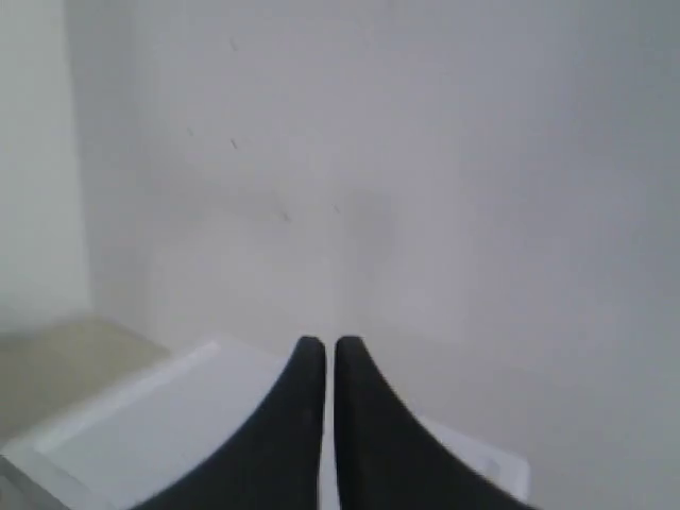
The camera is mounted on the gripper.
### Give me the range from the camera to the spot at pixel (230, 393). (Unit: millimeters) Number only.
537

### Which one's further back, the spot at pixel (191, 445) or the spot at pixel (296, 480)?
spot at pixel (191, 445)

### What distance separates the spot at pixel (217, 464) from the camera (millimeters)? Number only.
69

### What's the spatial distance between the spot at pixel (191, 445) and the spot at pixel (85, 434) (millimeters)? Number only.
91

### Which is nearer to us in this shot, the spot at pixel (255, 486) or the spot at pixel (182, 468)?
spot at pixel (255, 486)

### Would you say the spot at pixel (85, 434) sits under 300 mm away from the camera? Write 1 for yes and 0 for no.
0

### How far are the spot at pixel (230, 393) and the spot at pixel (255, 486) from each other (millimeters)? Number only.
502

